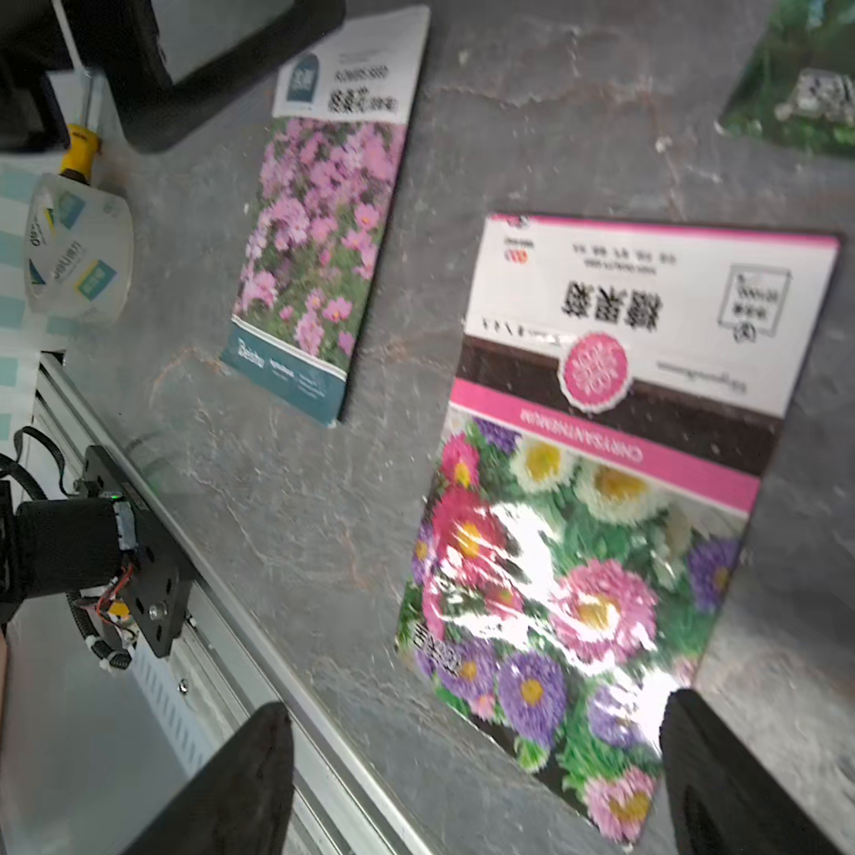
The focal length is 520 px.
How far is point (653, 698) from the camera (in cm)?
15.7
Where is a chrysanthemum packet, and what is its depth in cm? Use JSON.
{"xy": [637, 332], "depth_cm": 16.2}
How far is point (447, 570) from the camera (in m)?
0.208
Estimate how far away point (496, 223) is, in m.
0.193
